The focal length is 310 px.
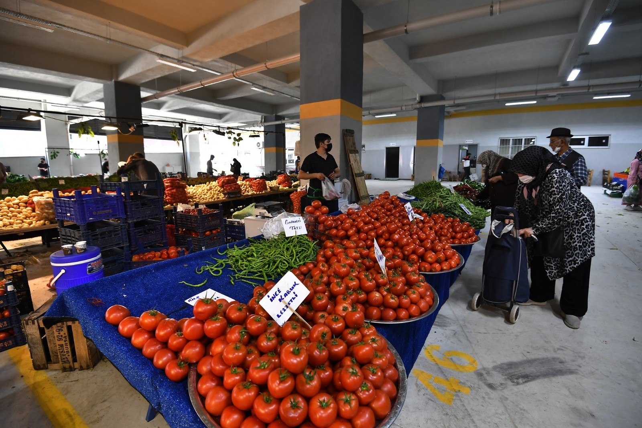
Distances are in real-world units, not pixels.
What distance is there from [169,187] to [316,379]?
6607 mm

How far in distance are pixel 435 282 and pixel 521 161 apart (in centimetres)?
178

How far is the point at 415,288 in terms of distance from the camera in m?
1.96

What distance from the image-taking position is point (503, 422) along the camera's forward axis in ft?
6.66

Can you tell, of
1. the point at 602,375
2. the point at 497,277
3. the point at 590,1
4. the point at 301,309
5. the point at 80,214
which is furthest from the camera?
the point at 590,1

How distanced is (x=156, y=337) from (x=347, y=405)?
0.94 metres

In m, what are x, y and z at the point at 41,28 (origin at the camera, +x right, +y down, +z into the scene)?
(-6.25, -4.15, 6.89)

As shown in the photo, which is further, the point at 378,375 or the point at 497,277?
the point at 497,277

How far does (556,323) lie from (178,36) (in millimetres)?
10337

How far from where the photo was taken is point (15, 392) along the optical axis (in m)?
2.35

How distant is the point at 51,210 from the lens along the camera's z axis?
5441 mm

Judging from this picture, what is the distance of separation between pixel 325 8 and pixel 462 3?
11.9 feet

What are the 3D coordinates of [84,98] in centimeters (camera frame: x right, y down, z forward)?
(-1168, -568, 1520)

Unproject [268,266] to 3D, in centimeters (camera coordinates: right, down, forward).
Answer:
(-38, 38, 224)

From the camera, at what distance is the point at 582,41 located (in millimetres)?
8414

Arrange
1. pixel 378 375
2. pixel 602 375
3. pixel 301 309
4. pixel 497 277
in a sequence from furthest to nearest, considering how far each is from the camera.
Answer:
pixel 497 277 → pixel 602 375 → pixel 301 309 → pixel 378 375

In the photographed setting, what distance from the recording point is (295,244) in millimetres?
2523

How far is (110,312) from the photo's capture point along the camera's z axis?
5.23 feet

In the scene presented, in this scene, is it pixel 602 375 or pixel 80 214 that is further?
pixel 80 214

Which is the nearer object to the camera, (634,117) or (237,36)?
(237,36)

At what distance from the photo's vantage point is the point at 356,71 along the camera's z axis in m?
6.68

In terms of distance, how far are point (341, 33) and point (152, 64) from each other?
7.64 metres

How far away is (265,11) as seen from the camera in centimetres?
688
